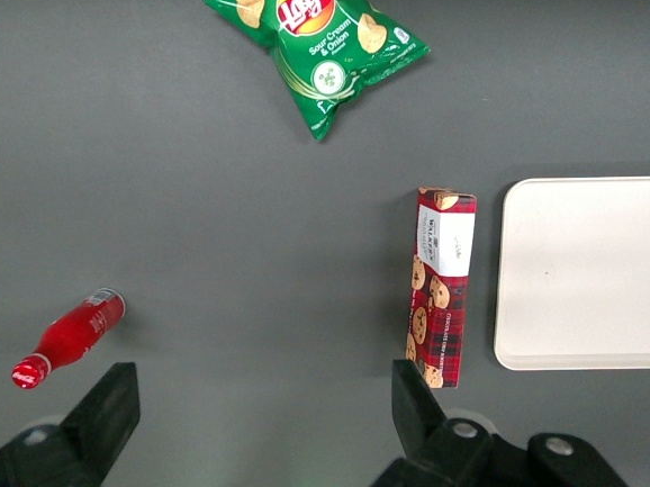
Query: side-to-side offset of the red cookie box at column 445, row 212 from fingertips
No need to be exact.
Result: From here, 18 cm right.
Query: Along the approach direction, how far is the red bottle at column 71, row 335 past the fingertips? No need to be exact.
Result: 30 cm ahead.
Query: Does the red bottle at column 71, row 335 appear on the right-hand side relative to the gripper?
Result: no
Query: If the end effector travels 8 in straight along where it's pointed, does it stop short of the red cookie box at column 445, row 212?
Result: yes
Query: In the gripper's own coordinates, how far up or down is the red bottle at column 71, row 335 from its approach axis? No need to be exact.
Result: Move 12 cm down.
